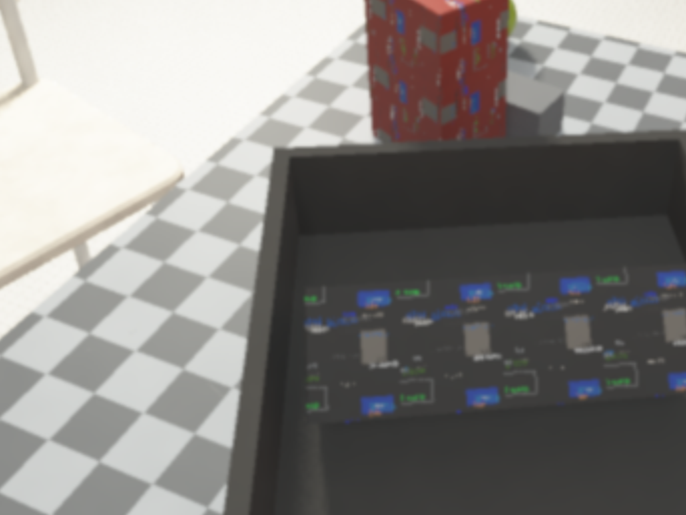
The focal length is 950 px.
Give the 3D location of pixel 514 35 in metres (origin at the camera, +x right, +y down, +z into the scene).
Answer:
(0.170, -0.222, 0.925)

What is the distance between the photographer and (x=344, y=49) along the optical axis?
923 millimetres

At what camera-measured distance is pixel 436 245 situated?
699mm

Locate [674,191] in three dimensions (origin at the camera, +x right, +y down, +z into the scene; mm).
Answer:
(243, -47, 675)

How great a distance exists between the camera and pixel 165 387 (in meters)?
0.63

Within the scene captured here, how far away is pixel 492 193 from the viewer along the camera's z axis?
0.69 meters

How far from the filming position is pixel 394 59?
72.6 centimetres

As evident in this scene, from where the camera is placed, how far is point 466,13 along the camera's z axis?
66.1 centimetres

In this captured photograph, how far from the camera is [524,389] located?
522 millimetres

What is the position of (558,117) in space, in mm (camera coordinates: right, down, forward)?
(181, -117, 782)

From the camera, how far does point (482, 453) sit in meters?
0.56

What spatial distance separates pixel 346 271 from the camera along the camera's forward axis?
68.7cm
